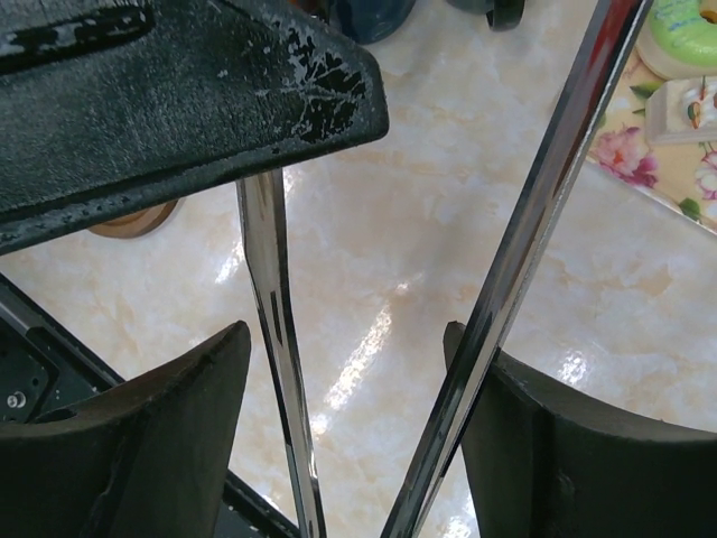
**The doughnut at <678, 38>, left of the hand or right of it?**
Right

**Quick check: fingertips to the doughnut at <678, 38>, along the approach axis, how far? [inches] Round it. Say it as you would aloud.**
Seven inches

